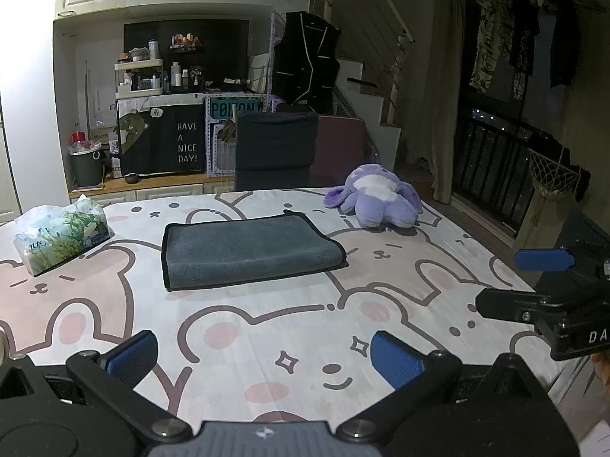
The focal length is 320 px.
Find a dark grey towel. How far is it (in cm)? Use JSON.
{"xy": [230, 252], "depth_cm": 55.2}
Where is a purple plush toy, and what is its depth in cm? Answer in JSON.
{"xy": [373, 193], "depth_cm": 68.2}
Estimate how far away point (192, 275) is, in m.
0.47
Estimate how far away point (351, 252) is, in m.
0.59
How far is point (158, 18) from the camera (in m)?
1.82
